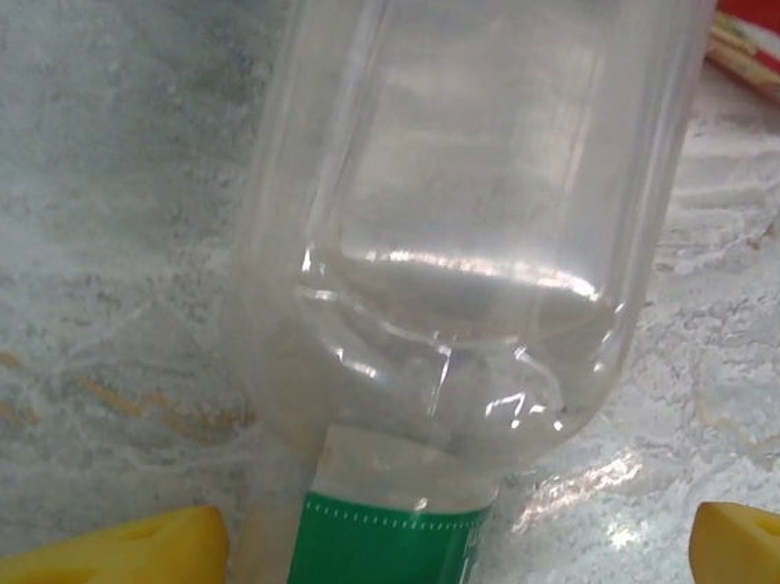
Question: Quick one: is the green label at (376, 568) leftward of the tool tip?
Answer: Yes.

